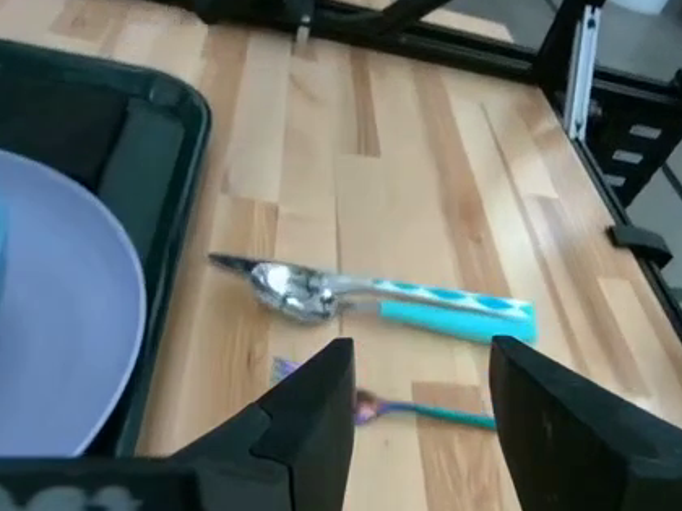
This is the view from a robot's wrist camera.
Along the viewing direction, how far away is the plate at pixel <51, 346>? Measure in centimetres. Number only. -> 27.3
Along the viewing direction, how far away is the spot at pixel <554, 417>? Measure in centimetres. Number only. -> 7.4
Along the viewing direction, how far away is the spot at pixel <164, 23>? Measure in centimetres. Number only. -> 55.6
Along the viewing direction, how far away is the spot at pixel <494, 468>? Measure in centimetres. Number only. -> 29.0
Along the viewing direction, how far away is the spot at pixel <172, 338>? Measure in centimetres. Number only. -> 30.7
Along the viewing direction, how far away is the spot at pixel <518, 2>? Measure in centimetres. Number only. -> 339.4
